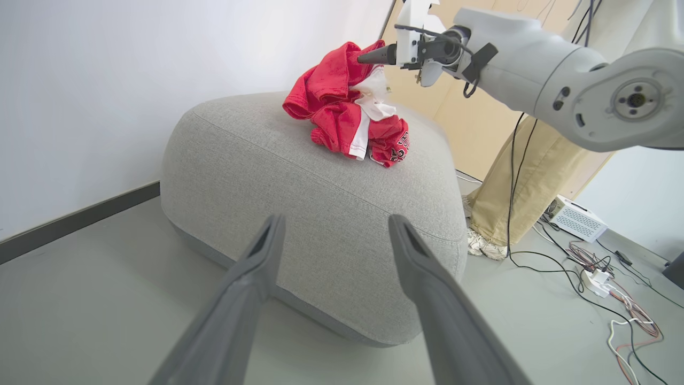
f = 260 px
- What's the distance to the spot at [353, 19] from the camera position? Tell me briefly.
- Maybe 126.5 cm.
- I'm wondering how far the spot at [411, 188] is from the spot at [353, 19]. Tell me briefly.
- Looks like 122.2 cm.
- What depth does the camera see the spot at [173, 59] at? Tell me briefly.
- It's about 57.7 cm away.
